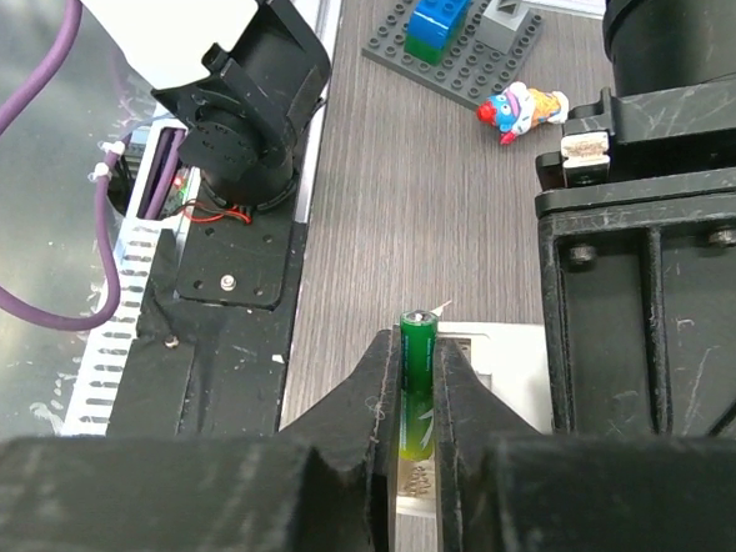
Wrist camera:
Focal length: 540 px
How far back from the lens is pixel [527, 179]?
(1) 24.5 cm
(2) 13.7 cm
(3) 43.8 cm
(3)
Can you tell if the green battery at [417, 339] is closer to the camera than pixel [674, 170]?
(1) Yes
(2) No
(2)
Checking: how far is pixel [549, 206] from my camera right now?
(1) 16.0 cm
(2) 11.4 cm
(2)
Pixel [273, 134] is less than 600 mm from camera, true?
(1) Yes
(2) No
(1)
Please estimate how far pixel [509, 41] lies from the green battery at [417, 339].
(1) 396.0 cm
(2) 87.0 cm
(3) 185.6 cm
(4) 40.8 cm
(4)
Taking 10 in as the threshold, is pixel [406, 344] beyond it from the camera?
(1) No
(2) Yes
(1)
